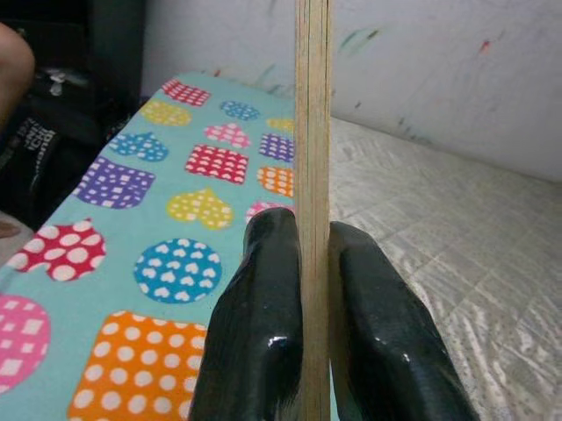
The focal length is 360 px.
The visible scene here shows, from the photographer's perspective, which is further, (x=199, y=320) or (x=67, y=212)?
(x=67, y=212)

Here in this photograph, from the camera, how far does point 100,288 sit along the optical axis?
0.48m

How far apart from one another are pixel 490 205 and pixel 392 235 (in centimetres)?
50.8

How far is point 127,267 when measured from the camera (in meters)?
0.53

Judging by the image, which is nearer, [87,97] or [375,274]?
[375,274]

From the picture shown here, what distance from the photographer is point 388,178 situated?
3.418 ft

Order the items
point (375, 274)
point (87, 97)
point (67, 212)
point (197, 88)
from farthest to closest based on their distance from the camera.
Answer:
point (197, 88), point (87, 97), point (67, 212), point (375, 274)

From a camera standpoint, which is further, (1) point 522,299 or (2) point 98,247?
(1) point 522,299

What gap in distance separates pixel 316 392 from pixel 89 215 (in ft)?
1.98

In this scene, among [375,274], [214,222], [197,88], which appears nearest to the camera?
[375,274]

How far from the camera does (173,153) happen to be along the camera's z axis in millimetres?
797

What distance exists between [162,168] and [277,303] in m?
0.73

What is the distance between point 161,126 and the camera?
86.6cm

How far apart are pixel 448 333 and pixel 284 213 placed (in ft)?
2.03

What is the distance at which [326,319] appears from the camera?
0.09 metres

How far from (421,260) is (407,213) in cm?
17.7

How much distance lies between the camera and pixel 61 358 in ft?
1.31

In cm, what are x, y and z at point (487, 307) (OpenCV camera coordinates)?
(39.4, 19.0, 69.7)

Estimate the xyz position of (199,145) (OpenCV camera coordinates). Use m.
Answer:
(-0.208, -0.157, 0.859)

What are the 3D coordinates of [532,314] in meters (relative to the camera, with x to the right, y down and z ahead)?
(0.498, 0.211, 0.722)

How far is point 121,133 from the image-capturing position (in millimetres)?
792

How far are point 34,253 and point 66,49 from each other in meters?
0.63

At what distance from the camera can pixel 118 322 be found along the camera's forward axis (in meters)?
0.45
